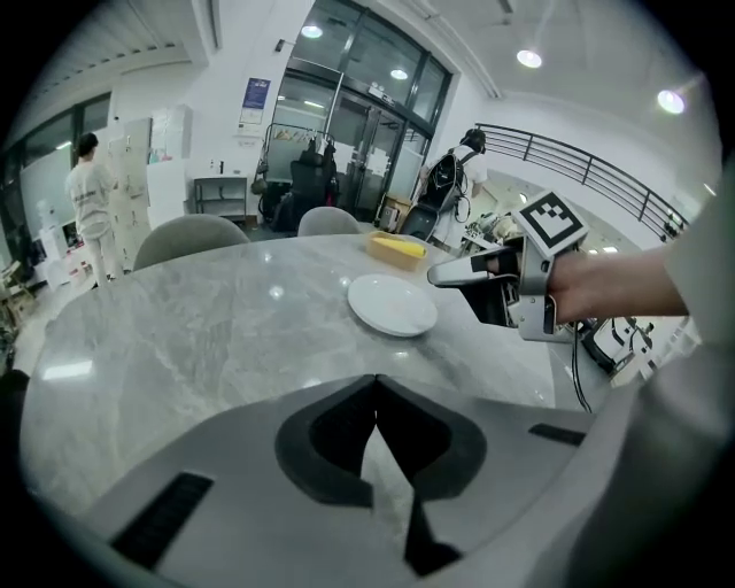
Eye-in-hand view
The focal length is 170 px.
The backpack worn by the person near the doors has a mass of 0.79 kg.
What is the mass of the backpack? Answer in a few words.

0.79 kg

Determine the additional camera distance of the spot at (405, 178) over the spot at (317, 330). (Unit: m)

3.5

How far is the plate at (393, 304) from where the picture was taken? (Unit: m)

0.3

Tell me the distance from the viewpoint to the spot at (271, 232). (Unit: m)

2.3

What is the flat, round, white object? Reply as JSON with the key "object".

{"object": "plate"}

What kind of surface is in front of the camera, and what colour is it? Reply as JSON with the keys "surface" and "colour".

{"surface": "table", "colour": "grey"}

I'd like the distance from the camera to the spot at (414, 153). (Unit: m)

3.4

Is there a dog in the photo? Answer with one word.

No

